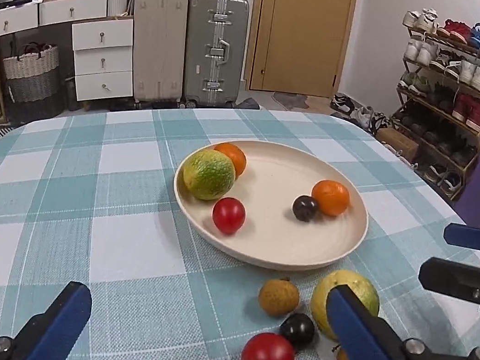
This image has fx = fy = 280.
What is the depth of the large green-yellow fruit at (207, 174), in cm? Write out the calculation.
Physical size ≈ 5.9 cm
Edges: (190, 191), (228, 156)
Size in pixels = √((228 − 190)² + (191 − 156)²) = 52 px
Distance from the camera = focal length × physical size ÷ size in pixels = 280 × 5.9 ÷ 52 = 31.8 cm
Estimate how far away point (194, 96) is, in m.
1.799
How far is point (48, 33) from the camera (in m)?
1.497
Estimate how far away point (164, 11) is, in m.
1.420
